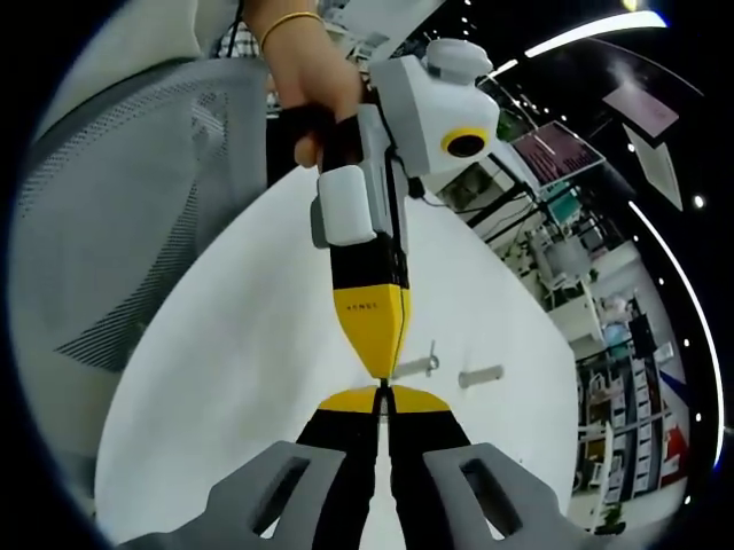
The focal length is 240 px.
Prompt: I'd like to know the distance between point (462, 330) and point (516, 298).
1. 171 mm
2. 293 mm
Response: 2

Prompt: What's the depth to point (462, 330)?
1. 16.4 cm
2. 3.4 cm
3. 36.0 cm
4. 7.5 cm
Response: 3

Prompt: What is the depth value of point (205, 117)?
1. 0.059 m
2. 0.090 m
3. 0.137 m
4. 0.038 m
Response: 3

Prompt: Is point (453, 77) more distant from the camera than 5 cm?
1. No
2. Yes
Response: 2

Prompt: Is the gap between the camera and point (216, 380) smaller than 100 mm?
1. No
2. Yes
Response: 1

